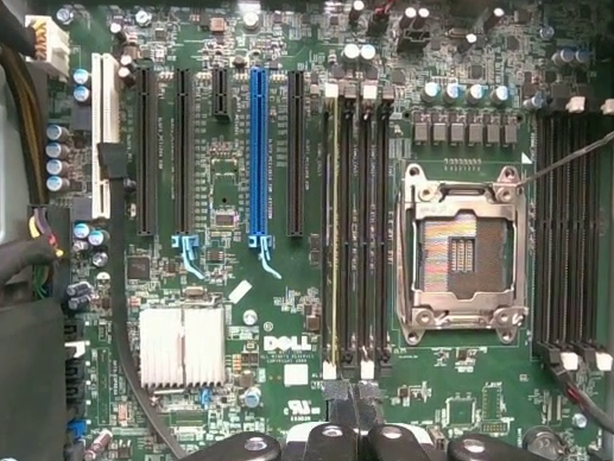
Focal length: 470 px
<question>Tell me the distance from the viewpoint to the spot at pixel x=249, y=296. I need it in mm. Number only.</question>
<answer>263</answer>
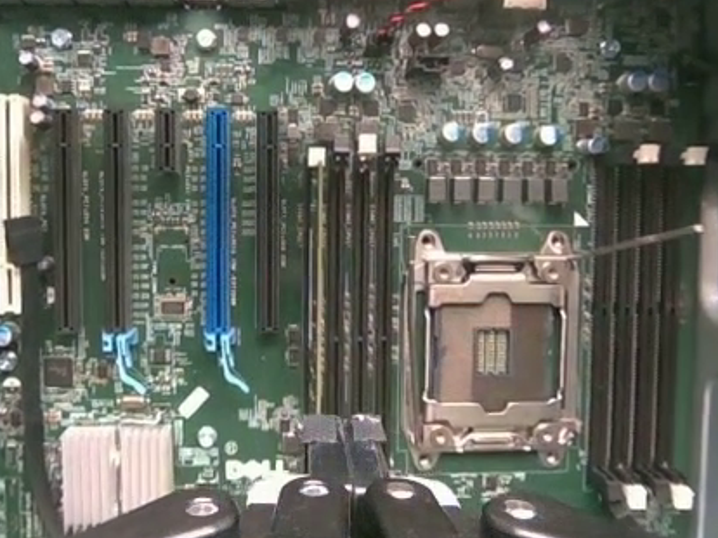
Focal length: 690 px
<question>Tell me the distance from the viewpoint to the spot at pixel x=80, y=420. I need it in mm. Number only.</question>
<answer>280</answer>
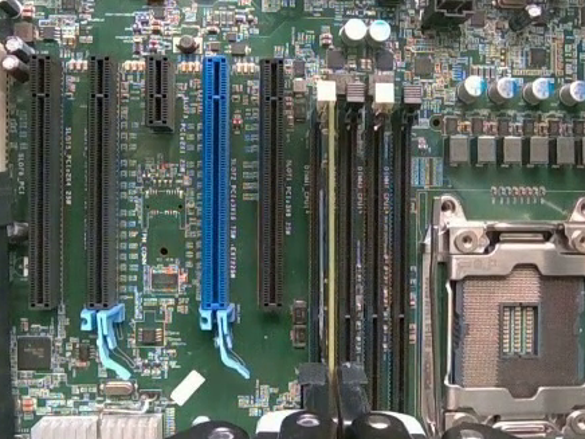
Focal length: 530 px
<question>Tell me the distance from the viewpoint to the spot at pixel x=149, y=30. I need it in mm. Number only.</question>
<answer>195</answer>
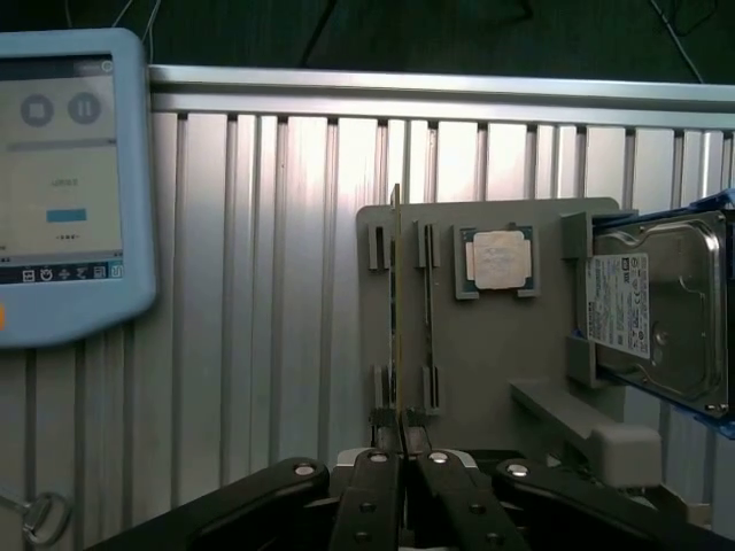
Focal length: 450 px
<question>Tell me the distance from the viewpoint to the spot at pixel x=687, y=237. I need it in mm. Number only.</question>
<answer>226</answer>
